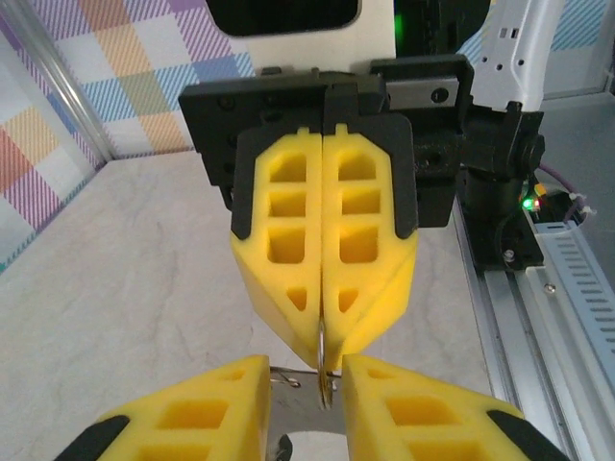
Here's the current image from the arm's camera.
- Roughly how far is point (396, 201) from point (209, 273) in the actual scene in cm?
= 43.8
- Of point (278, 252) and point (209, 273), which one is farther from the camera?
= point (209, 273)
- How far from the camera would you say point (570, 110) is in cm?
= 61.1
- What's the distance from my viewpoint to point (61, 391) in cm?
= 41.3
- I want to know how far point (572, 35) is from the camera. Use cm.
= 58.9
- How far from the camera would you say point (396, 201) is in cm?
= 10.0
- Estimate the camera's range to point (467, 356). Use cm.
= 34.8
